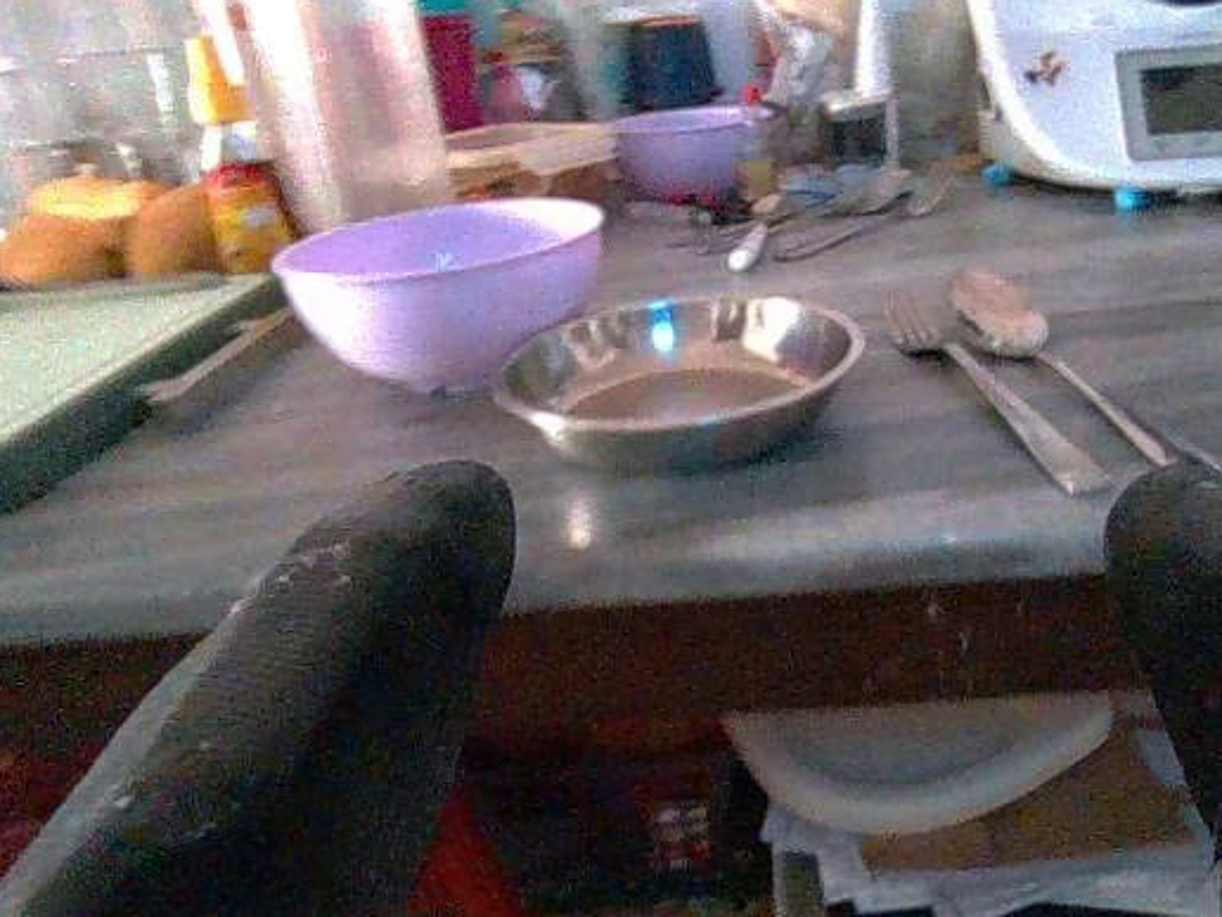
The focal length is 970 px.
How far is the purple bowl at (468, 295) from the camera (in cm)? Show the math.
Real size ≈ 12.7 cm
Edges: (293, 312), (593, 284)
Size in pixels = √((593 − 293)² + (312 − 284)²) = 301 px
Distance = focal length × real size ÷ size in pixels = 970 × 12.7 ÷ 301 = 40.9 cm
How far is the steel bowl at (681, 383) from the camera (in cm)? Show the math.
Real size ≈ 13.1 cm
Edges: (493, 396), (848, 372)
Size in pixels = √((848 − 493)² + (396 − 372)²) = 356 px
Distance = focal length × real size ÷ size in pixels = 970 × 13.1 ÷ 356 = 35.7 cm
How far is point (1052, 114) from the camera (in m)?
0.649
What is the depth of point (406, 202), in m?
0.567
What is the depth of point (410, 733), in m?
0.074
